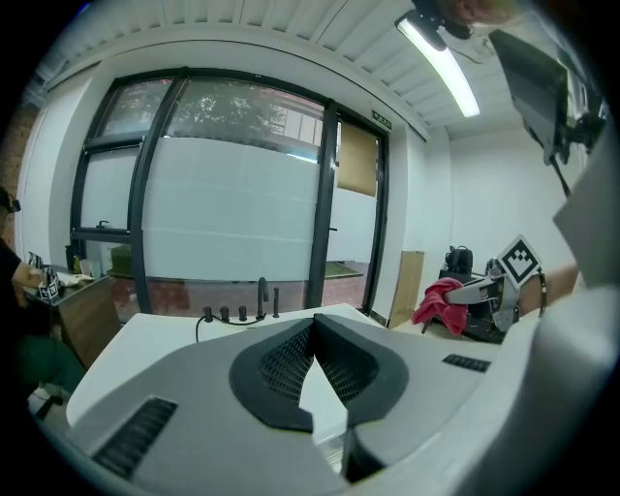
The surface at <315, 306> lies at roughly 4.7 ft from the camera.
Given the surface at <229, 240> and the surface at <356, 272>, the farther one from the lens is the surface at <356, 272>.
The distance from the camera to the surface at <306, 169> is 4.0 ft.
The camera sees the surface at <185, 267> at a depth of 3.0 ft.
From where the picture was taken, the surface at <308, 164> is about 4.0 ft away.
